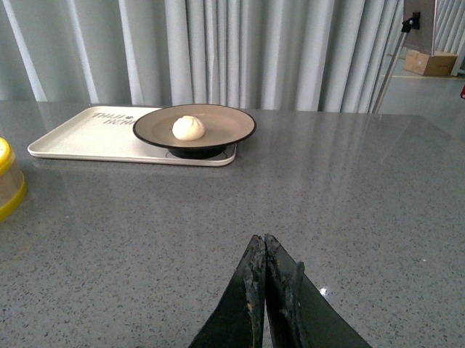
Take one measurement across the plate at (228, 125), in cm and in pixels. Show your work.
Actual span ~ 21.1 cm
Edge pixels: (134, 131), (254, 131)
Apparent span = 254 - 134 = 120 px
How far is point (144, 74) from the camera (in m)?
0.753
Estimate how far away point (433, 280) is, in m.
0.299
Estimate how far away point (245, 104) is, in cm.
79.5
